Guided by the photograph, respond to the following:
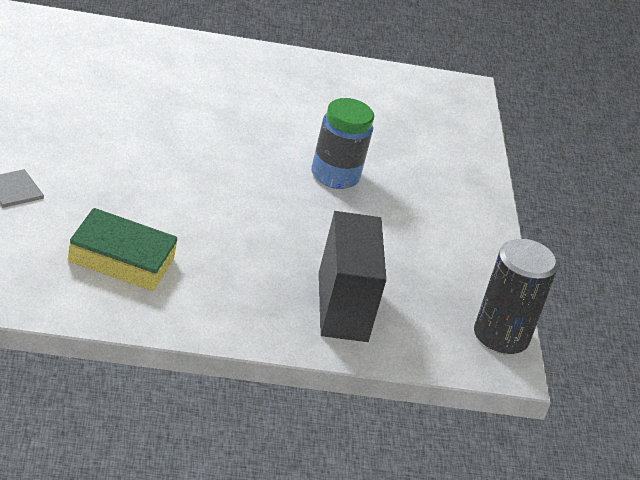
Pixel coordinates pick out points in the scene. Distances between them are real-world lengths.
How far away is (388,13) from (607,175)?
737 millimetres

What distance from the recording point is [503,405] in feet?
5.912

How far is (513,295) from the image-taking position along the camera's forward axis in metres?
1.790

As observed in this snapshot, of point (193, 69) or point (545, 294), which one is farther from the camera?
point (193, 69)

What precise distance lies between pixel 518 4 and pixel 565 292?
1152 mm

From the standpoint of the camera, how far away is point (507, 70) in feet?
13.036

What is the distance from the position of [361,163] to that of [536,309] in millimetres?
326

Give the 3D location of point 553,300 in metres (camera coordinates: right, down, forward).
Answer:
(0.472, 0.122, 3.311)

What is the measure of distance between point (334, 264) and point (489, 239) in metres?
0.301

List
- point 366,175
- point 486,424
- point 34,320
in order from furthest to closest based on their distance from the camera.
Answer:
point 486,424 > point 366,175 > point 34,320

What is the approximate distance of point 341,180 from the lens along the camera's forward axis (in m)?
2.014

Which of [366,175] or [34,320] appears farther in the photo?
[366,175]

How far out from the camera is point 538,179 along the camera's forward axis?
363.6 centimetres

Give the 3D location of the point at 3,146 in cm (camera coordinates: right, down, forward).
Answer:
(-38.0, -11.2, 196.4)

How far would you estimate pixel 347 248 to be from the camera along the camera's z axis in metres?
1.788

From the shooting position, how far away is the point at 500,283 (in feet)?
5.887

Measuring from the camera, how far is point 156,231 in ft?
6.050
